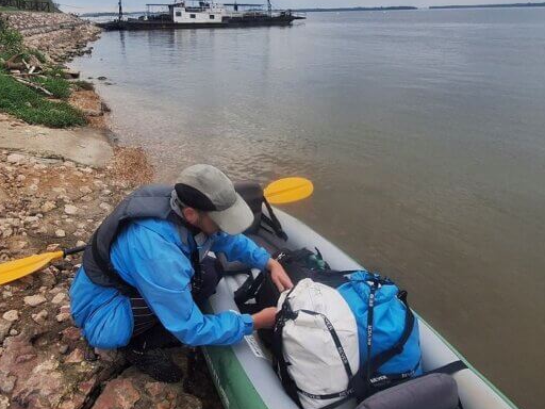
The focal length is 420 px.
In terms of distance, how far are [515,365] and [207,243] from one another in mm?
3431

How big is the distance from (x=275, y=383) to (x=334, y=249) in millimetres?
1745

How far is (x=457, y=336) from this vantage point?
486 centimetres

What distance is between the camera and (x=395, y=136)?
1141 cm

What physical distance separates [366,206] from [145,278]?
5.60 m

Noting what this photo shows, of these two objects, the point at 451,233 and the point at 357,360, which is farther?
the point at 451,233

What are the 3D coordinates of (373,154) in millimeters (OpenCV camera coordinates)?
(2210, -1223, 9995)

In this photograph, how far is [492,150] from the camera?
413 inches

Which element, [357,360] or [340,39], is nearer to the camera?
[357,360]

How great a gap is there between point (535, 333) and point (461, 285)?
2.69ft

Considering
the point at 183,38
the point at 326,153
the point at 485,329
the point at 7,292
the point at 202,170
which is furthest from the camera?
the point at 183,38

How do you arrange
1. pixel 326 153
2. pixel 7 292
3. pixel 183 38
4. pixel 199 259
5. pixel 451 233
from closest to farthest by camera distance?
pixel 199 259
pixel 7 292
pixel 451 233
pixel 326 153
pixel 183 38

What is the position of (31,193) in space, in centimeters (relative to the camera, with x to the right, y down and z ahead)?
(-321, -16, 524)

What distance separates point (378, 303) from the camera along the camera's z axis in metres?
2.80

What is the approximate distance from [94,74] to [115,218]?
2044 centimetres

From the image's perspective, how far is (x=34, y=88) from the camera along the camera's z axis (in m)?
10.4

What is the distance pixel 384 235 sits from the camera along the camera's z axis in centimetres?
666

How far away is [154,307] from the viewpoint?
2.48 meters

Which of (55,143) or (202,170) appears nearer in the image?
(202,170)

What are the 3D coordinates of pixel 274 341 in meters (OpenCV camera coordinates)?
(-0.02, 0.81, 2.79)

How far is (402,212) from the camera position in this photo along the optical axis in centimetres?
738

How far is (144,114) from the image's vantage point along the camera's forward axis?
1283cm

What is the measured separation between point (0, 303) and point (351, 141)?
9.03 metres
